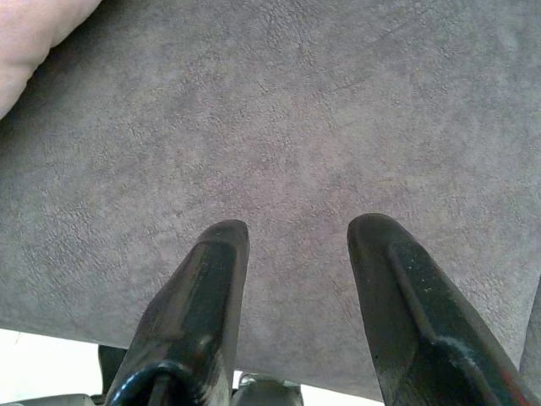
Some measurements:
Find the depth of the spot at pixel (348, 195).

Close to 8 inches.

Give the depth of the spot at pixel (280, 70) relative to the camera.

9 inches from the camera.

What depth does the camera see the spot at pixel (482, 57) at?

I'd estimate 9 inches.

